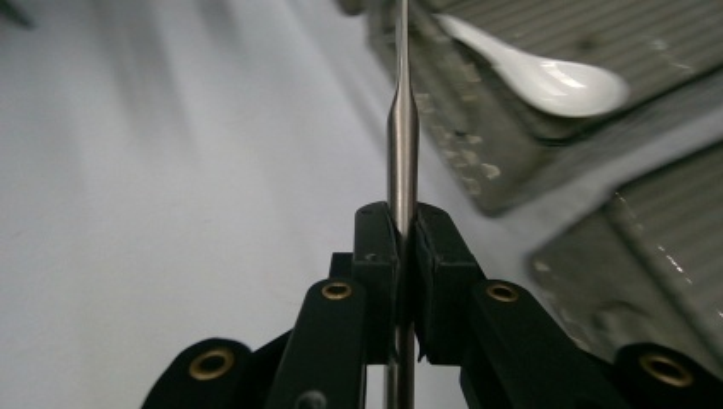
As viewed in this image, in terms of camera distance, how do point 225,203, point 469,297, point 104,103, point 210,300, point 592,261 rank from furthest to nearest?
1. point 104,103
2. point 225,203
3. point 210,300
4. point 592,261
5. point 469,297

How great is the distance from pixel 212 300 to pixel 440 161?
0.478 ft

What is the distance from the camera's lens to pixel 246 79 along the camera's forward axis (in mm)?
244

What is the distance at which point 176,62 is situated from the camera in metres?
0.253

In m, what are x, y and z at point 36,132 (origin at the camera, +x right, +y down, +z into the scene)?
(-0.208, -0.046, 0.236)

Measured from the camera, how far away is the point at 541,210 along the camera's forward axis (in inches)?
7.91

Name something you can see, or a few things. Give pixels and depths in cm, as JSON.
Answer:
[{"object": "steel utensil", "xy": [401, 128], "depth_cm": 11.1}, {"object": "white spoon", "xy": [548, 80], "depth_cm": 21.6}]

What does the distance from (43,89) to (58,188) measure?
8.2 centimetres

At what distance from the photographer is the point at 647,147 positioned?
0.211 m

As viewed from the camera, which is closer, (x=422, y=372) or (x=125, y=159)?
(x=422, y=372)

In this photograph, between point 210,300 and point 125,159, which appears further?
point 125,159

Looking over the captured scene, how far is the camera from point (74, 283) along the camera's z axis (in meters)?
0.197

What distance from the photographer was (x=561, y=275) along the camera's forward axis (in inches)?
6.41

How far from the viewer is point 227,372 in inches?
2.14

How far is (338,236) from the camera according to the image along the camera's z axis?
0.200 meters

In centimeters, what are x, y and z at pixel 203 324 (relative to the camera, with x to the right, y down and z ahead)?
(-7.9, 6.1, 18.6)

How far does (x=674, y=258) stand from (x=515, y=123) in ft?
0.412

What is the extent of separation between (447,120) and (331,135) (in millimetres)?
72
